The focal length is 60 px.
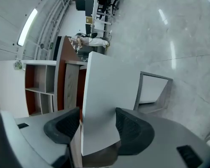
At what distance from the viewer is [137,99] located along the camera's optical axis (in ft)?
0.966

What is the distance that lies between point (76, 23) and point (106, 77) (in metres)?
4.221

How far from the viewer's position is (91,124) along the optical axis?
0.091 m

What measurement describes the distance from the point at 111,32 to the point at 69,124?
259.6 centimetres

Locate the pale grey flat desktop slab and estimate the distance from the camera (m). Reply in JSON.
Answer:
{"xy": [107, 90], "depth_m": 0.090}

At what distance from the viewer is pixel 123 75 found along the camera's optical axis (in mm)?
96

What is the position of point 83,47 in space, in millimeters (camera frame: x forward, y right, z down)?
(2890, -1091, -1902)

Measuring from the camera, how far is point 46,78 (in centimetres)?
42.2

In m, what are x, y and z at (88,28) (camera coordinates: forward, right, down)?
(2.056, -0.634, -2.324)

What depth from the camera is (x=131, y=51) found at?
889mm

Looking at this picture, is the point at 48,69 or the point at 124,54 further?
the point at 124,54

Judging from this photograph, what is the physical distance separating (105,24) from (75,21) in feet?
5.512

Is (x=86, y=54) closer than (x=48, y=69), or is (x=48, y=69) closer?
(x=48, y=69)

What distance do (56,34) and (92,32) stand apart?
2028 millimetres

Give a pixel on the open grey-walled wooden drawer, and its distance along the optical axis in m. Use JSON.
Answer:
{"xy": [154, 91], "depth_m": 0.344}

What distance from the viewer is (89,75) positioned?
77mm

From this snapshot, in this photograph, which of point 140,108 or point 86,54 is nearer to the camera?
point 140,108

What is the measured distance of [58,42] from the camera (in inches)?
96.59

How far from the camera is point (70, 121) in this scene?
62mm
